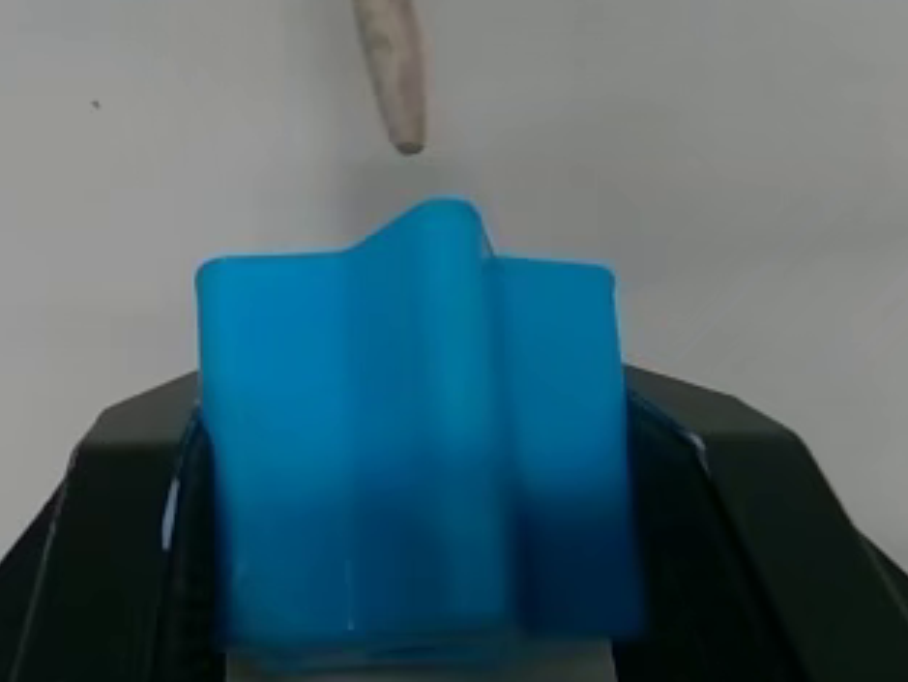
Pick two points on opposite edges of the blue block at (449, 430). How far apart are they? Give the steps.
True span ≈ 2.9 cm
Edges: (217, 451), (624, 415)
Span in the image = √((624 − 217)² + (451 − 415)²) = 409 px
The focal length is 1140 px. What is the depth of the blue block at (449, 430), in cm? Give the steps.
Depth = focal length × true span ÷ span in the image = 1140 × 2.9 ÷ 409 = 8.1 cm
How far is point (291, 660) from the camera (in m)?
0.082
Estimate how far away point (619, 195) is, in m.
0.113
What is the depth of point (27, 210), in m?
0.112
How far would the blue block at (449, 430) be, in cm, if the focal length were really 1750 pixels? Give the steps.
Depth = focal length × true span ÷ span in the image = 1750 × 2.9 ÷ 409 = 12.4 cm
